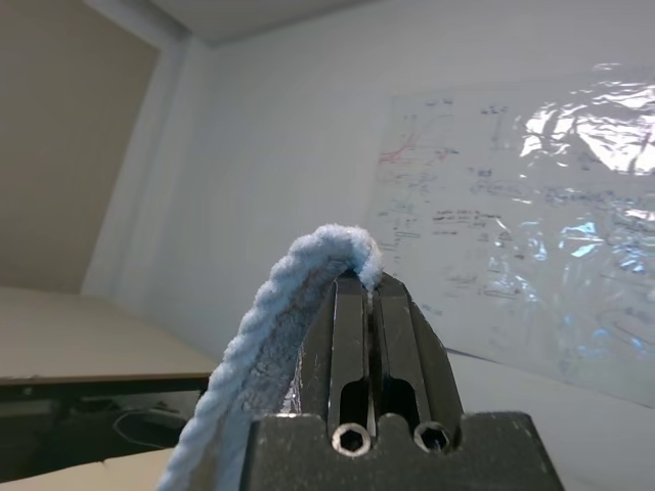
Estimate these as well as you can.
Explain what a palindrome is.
A palindrome is a word or phrase that reads the same forwards and backwards, such as "level".
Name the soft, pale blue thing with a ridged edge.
A fluffy cloth, likely a towel
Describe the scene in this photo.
A black gripper holds the edge of a fluffy, pale blue cloth in the foreground. Behind it is a white wall with a shiny, see-through sheet covered in handwritten notes and sketches. On the left are a light-coloured surface with a dark space beneath it and a beige panel above.
Give me the range from the camera to the point at (363,97).
174cm
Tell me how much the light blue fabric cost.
The photo doesn't show what the fabric cost, so I can't tell.
